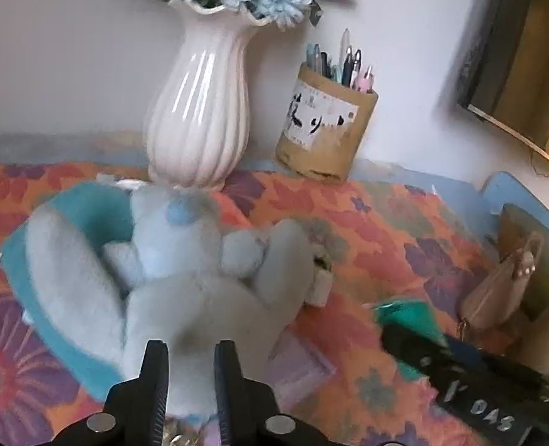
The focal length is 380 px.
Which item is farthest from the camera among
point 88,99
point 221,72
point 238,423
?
point 88,99

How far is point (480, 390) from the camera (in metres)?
0.130

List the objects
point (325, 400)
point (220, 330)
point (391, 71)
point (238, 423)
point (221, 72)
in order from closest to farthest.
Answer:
point (238, 423) → point (220, 330) → point (325, 400) → point (221, 72) → point (391, 71)

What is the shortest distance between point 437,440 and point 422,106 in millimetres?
490

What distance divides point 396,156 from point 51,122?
514 mm

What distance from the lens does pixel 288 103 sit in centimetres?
46.0

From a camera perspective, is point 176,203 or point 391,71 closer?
point 176,203

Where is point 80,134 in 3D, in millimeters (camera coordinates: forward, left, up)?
(362, 207, 102)

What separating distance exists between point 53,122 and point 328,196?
0.314 m

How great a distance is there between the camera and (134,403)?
7.9cm

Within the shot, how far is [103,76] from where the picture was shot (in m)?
0.342

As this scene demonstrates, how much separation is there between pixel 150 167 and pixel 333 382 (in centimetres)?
24.4

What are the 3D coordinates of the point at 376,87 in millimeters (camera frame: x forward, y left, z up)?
(497, -151, 191)

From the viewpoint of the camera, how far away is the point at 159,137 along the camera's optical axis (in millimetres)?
291

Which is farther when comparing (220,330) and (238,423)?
(220,330)

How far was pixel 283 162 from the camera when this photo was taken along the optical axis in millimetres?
450

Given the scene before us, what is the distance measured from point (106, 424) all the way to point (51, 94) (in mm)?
371

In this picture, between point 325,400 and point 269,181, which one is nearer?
point 325,400

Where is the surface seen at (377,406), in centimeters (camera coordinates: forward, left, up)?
(22.2, -7.4, -11.8)

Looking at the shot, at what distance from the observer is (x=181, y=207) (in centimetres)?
17.6

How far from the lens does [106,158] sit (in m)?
0.336

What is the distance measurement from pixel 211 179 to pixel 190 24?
13.5cm

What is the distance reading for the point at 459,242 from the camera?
18.34 inches
